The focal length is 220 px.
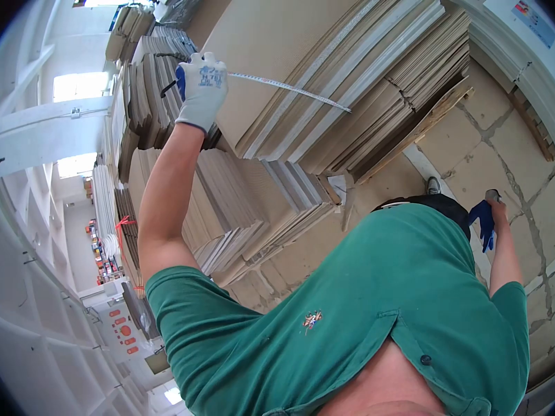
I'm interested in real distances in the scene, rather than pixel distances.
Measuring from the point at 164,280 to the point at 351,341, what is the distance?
0.224 meters

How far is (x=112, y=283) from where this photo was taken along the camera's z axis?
4.999 meters

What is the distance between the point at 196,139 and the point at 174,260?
0.610 feet

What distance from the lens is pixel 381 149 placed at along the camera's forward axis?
990 millimetres

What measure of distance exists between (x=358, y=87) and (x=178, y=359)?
2.722ft

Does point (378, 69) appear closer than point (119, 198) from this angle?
Yes

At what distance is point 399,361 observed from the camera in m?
0.128

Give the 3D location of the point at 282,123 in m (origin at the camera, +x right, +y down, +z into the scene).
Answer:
(0.015, -0.270, 0.651)

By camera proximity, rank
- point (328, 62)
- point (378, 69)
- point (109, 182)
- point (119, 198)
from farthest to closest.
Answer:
point (109, 182), point (119, 198), point (378, 69), point (328, 62)

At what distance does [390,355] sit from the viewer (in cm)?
13.7

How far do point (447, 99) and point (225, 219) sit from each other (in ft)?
4.188

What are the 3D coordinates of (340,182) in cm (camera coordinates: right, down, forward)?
(40.6, -16.5, 135.0)

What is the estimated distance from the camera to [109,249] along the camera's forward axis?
170.7 cm

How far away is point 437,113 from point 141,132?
5.687ft

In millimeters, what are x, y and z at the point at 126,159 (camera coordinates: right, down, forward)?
(-1009, -328, 1144)

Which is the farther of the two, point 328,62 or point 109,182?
point 109,182

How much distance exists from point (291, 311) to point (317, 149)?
27.28 inches

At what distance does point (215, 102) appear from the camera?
318 millimetres

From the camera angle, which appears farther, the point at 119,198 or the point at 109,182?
the point at 109,182

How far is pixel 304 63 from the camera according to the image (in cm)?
47.4

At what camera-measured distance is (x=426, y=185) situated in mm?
994

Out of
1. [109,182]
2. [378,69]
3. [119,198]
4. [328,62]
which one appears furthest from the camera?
[109,182]

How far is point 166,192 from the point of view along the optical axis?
0.277m
